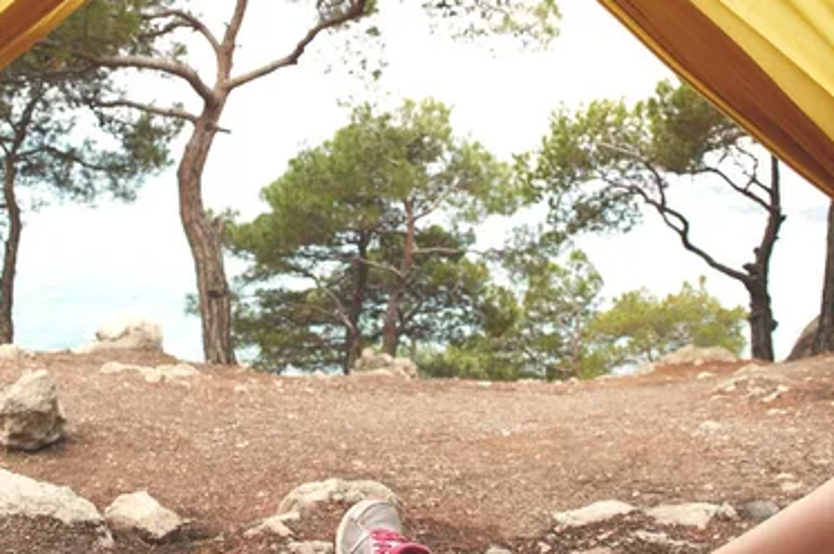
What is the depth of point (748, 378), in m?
5.453
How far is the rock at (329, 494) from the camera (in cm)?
282.6
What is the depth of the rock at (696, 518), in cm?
279.3
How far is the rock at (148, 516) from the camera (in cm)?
270.7
